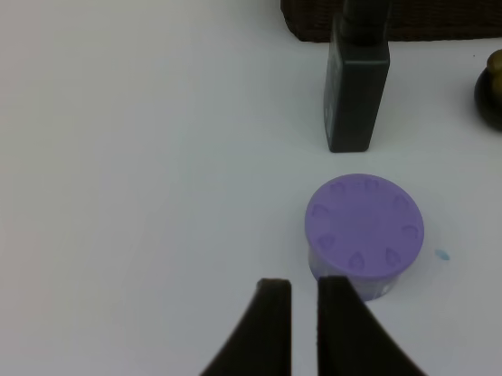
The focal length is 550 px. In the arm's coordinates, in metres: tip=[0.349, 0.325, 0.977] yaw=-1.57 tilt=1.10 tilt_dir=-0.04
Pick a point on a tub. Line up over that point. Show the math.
Tub: pixel (365, 230)
Where the gripper would land: below the picture
Error right in the picture ≈ 0.060 m
Error up in the picture ≈ 0.133 m
Picture right, in the arm's axes = (cos(yaw), sin(yaw)) = (cos(-1.57), sin(-1.57)) = (0.001, -1.000)
Picture up, in the arm's axes = (-sin(yaw), cos(yaw)) = (1.000, 0.001)
Move = error right × picture right + error up × picture up = 0.060 × (0.001, -1.000) + 0.133 × (1.000, 0.001) = (0.133, -0.060) m
Goal = tip + move = (0.349, 0.325) + (0.133, -0.060) = (0.482, 0.265) m
Distance to move = √(0.133² + (-0.060)²) = 0.146 m
Already lined up (within 0.02 m)? 0.146 ≥ 0.02, so no
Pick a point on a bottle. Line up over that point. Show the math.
Bottle: pixel (359, 87)
Where the gripper would land: below the picture
Error right in the picture ≈ 0.059 m
Error up in the picture ≈ 0.230 m
Picture right, in the arm's axes = (cos(yaw), sin(yaw)) = (cos(-1.57), sin(-1.57)) = (0.001, -1.000)
Picture up, in the arm's axes = (-sin(yaw), cos(yaw)) = (1.000, 0.001)
Move = error right × picture right + error up × picture up = 0.059 × (0.001, -1.000) + 0.230 × (1.000, 0.001) = (0.230, -0.059) m
Goal = tip + move = (0.349, 0.325) + (0.230, -0.059) = (0.579, 0.266) m
Distance to move = √(0.230² + (-0.059)²) = 0.237 m
Already lined up (within 0.02 m)? 0.237 ≥ 0.02, so no
